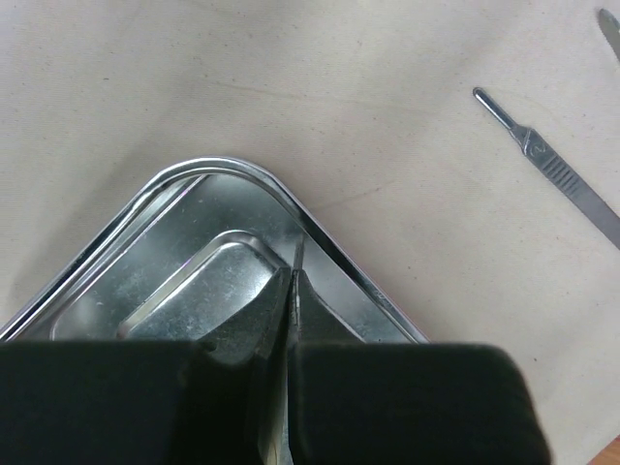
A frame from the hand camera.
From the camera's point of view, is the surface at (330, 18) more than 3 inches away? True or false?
True.

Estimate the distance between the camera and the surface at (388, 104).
Approximately 6.0 inches.

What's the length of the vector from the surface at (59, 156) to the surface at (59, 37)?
Approximately 1.8 inches.

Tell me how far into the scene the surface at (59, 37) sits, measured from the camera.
Approximately 5.5 inches.

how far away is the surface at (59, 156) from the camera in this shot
Approximately 6.1 inches.

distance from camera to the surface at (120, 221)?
Approximately 6.4 inches.

